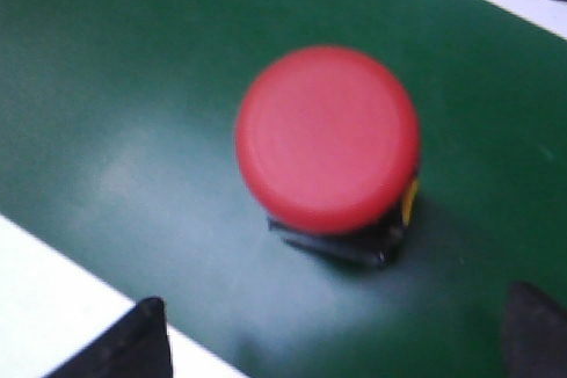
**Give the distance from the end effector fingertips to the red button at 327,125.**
I estimate 4.4 cm.

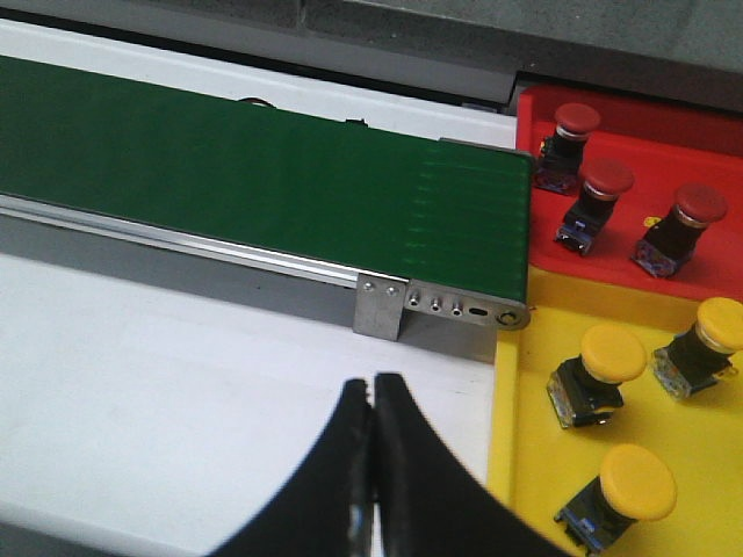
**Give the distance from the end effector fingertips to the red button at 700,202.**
I estimate 39.4 cm.

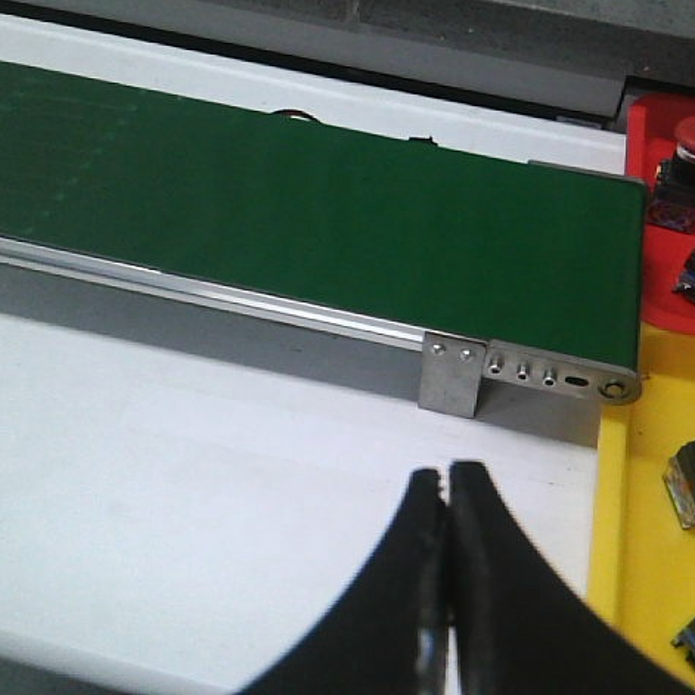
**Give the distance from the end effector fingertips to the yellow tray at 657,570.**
I estimate 28.9 cm.

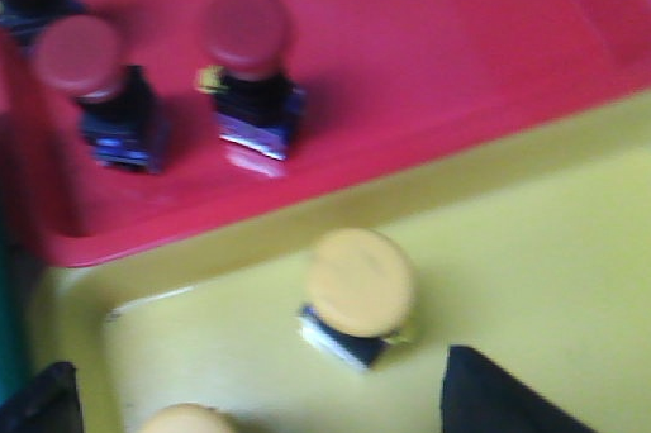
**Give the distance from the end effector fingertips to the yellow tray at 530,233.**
I estimate 22.0 cm.

